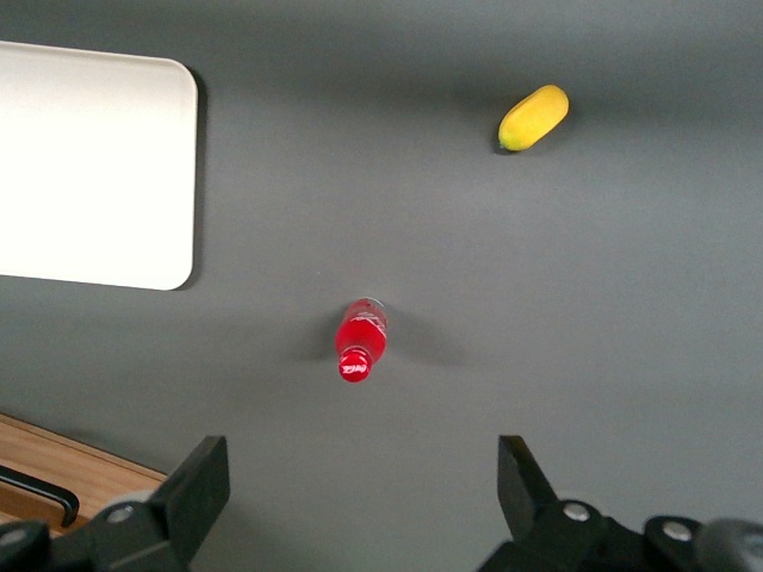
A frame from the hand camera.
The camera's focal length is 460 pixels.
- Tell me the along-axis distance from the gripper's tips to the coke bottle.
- Roughly 279 millimetres.
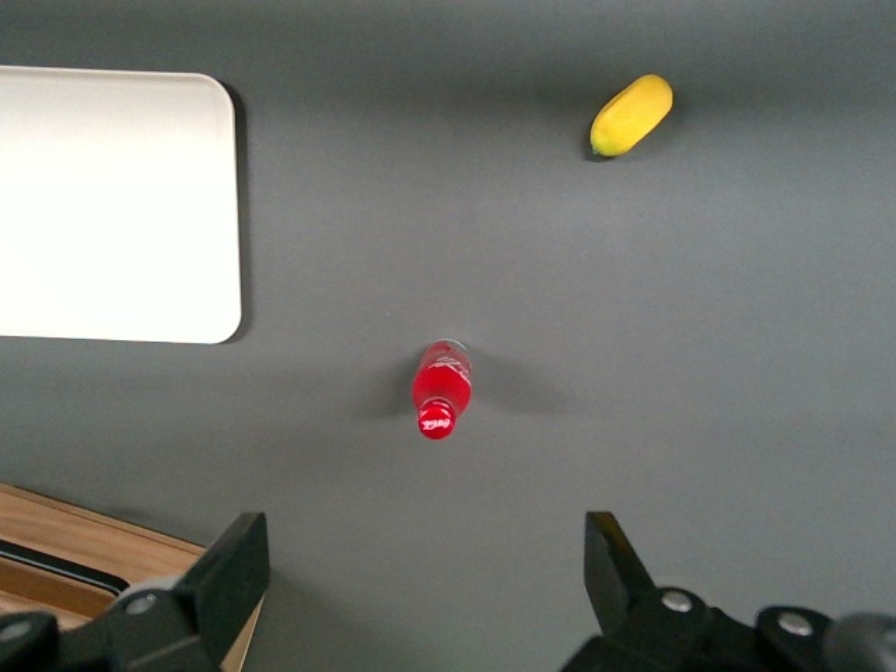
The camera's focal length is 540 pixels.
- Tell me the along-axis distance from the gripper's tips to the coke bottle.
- Roughly 273 millimetres.
